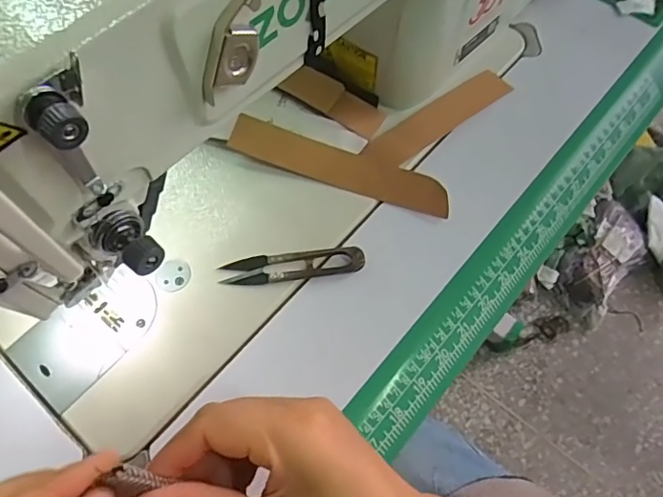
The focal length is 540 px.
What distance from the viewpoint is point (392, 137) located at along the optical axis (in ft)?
1.396

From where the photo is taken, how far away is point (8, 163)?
0.651 ft

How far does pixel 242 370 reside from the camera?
35.2 centimetres

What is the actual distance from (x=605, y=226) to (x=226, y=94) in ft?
3.602

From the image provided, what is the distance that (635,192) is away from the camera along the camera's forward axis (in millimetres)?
1175

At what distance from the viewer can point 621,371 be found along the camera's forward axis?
109.3 cm

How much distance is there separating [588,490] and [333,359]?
880mm

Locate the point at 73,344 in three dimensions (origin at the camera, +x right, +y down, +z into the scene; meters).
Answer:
(-0.175, 0.065, 0.364)

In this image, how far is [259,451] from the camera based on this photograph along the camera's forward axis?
220 mm

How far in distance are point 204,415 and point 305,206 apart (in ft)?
0.665

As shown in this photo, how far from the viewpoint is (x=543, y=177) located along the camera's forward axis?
1.356 ft

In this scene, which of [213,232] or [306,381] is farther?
[213,232]

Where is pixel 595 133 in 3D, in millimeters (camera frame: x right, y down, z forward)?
(214, -93, 436)

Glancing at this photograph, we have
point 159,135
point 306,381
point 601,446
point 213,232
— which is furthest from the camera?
point 601,446

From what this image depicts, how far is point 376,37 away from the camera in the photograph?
15.44 inches

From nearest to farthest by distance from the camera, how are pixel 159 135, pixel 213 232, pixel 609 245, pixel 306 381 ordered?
pixel 159 135, pixel 306 381, pixel 213 232, pixel 609 245

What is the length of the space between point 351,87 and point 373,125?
1.56 inches

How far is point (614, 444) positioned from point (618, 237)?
42.0cm

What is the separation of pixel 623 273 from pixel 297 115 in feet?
3.217

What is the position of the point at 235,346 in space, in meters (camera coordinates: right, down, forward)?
(-0.065, 0.066, 0.365)

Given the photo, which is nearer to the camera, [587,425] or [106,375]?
[106,375]

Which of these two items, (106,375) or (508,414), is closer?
(106,375)

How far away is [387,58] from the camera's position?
398mm
